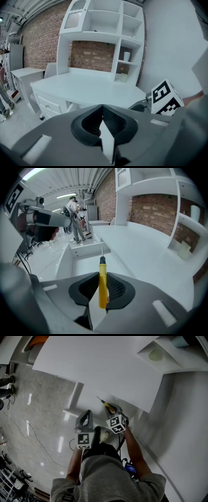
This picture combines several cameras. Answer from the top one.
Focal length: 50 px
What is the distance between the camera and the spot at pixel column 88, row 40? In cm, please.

66.0 cm

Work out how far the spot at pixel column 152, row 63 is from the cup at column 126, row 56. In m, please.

0.507 m

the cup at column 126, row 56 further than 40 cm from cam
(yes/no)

yes

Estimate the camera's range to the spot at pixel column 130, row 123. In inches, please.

2.0 in

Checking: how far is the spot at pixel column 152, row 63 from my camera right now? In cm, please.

67.6 cm

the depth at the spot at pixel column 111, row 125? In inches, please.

3.3 in

